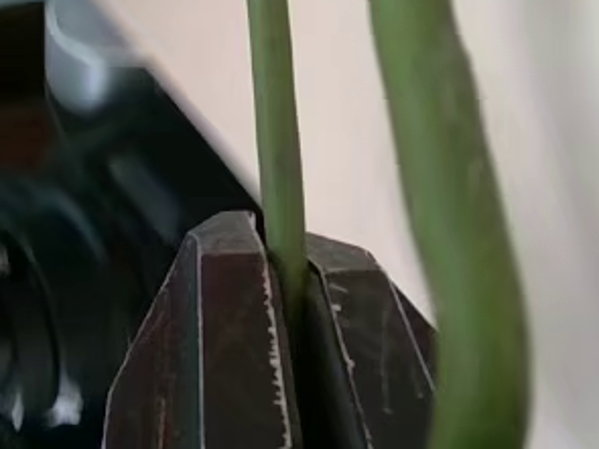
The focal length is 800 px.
Which sits closer to the camera, pixel (228,360) or pixel (555,96), in this frame? Answer: pixel (228,360)
I want the one farther from the camera, pixel (68,183) or pixel (524,385). Answer: pixel (68,183)
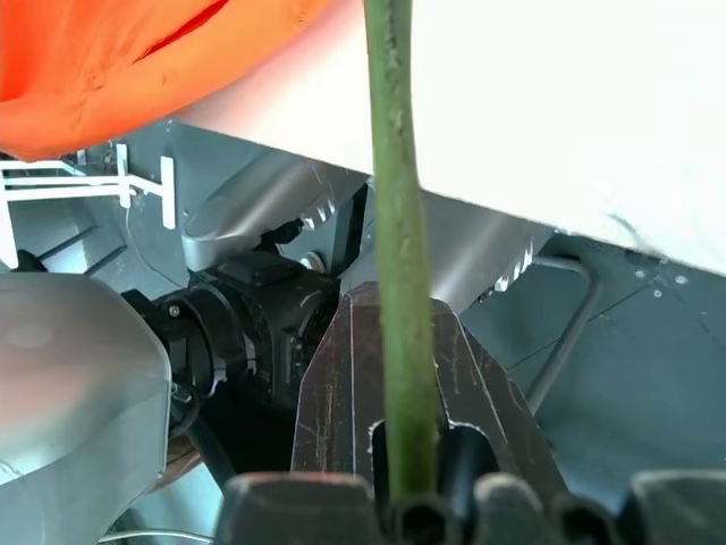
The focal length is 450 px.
Which sits closer to the camera, pixel (247,246) or pixel (53,82), in this frame? Answer: pixel (53,82)
I want the one farther from the camera, pixel (323,66) or pixel (44,294). Answer: pixel (44,294)
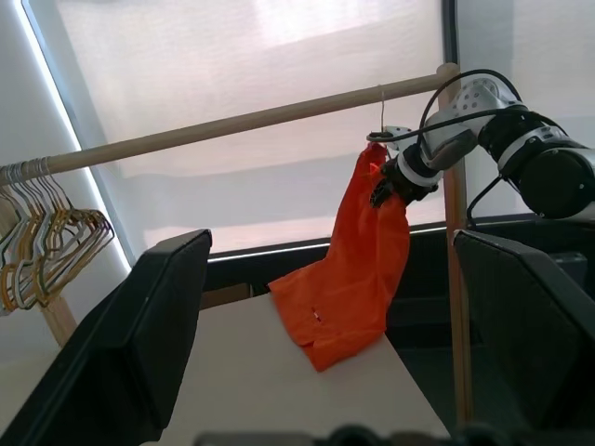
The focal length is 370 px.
Which sits closer to the camera, pixel (562,291) or pixel (115,93), in this frame? Answer: pixel (562,291)
I want the one farther from the camera, pixel (456,328) or pixel (156,267). Answer: pixel (456,328)
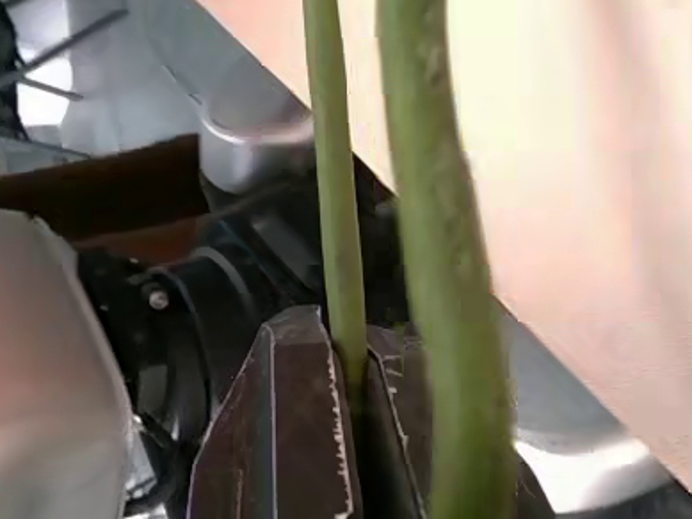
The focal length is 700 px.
Which sits closer to the camera, pixel (603,512) or pixel (527,473), in this frame? Answer: pixel (527,473)
I want the one farther from the camera, pixel (621,59) or pixel (276,495). Answer: pixel (621,59)
